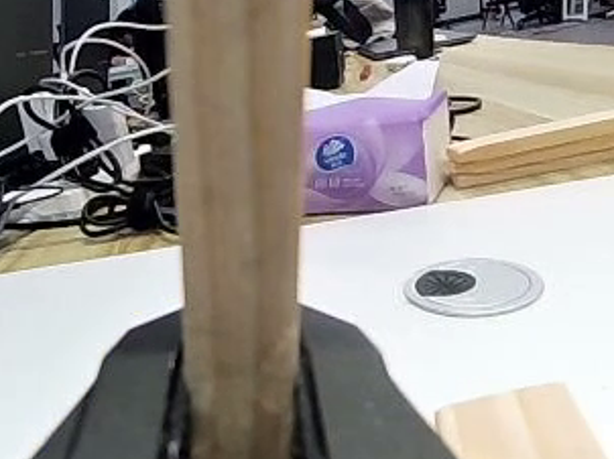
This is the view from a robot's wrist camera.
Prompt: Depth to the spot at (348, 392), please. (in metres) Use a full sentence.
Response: In this image, the depth of the spot at (348, 392) is roughly 0.070 m.

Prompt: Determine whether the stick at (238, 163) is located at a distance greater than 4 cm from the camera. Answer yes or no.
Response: Yes

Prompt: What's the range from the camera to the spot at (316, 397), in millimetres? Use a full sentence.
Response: From where the picture was taken, the spot at (316, 397) is about 69 mm away.

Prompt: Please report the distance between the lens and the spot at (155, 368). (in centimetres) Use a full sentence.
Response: The spot at (155, 368) lies at roughly 7.2 cm from the camera.

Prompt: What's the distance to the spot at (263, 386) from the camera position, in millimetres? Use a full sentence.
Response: The range from the camera to the spot at (263, 386) is 66 mm.

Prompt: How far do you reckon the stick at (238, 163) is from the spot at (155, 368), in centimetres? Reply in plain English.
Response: Straight-line distance, the stick at (238, 163) to the spot at (155, 368): 2.8 cm.

